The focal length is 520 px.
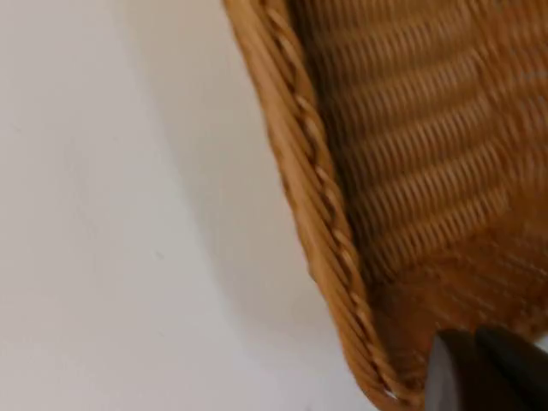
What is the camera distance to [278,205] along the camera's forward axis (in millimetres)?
258

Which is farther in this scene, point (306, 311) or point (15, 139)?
point (306, 311)

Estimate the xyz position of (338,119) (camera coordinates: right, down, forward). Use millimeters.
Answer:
(30, -47, 257)

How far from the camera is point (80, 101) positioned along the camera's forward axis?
8.40 inches

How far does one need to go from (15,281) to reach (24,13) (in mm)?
103

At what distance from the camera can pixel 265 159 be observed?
0.253 meters

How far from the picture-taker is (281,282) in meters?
0.259

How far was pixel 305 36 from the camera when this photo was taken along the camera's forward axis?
0.248 meters

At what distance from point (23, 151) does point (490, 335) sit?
6.96 inches

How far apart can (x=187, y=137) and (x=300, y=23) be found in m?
0.076

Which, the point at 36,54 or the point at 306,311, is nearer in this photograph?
the point at 36,54

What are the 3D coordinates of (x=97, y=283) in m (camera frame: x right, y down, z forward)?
(-0.075, 0.029, 0.219)

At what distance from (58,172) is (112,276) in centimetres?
4.7

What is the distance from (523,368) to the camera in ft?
0.325

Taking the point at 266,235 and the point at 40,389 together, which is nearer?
the point at 40,389

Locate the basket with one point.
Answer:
[411,171]

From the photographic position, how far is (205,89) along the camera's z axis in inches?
9.38

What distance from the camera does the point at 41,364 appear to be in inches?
8.28
